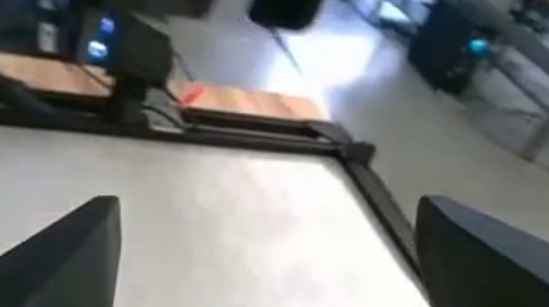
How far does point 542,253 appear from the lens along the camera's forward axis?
0.279ft

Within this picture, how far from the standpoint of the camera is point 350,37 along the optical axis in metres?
4.16

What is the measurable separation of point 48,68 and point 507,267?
838 mm

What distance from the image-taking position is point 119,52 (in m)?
0.73

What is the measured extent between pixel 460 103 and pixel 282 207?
3.27 metres

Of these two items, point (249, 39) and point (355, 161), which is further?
point (249, 39)

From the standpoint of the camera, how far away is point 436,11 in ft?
12.97

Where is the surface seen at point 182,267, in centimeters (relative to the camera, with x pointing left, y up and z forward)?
(10.7, -13.1, 68.2)

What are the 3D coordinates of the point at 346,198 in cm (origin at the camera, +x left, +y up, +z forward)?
(-10.9, -6.8, 92.7)

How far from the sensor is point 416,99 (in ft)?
12.10

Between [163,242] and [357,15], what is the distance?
4.16 m

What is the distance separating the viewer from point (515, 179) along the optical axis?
10.658 feet

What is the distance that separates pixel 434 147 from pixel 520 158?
62.7 centimetres

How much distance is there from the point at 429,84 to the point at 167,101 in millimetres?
3329

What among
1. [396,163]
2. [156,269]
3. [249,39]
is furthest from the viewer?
[249,39]

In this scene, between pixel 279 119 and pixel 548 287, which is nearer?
pixel 548 287

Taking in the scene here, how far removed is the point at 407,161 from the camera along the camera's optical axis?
118.03 inches

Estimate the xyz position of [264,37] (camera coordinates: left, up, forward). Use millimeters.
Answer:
(68, 716, 3630)

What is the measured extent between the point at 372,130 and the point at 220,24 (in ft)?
3.72

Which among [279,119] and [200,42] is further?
[200,42]

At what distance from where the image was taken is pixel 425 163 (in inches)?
119.83

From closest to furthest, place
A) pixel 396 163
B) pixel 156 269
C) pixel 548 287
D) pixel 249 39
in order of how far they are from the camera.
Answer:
pixel 548 287 < pixel 156 269 < pixel 396 163 < pixel 249 39

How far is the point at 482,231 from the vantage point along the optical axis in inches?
3.61
